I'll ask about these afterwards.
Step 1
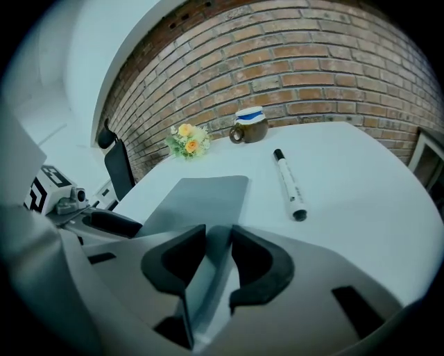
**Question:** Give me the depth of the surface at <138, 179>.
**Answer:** 134.3 cm

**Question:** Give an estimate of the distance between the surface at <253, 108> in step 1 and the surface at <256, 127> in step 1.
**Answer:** 6.7 cm

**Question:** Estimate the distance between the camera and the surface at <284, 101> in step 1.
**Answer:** 34.1 cm

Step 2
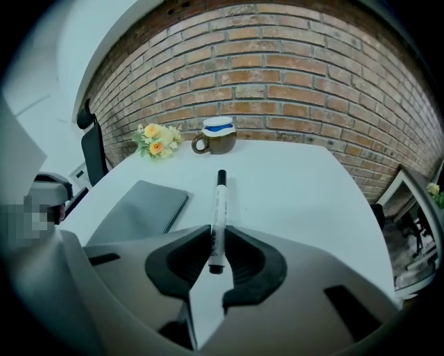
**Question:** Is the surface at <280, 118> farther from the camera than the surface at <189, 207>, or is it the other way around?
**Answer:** the surface at <280, 118>

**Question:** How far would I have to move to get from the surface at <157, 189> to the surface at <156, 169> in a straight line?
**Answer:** 10.3 cm

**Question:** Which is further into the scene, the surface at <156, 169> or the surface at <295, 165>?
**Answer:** the surface at <156, 169>

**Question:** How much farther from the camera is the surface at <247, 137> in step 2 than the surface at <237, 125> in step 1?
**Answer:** 18.6 cm

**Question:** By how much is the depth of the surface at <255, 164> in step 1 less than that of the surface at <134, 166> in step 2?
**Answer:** 10.8 cm

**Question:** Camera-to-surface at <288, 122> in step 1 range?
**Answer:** 38.9 cm

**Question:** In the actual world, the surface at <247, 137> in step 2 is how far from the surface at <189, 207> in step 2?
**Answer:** 40.1 cm

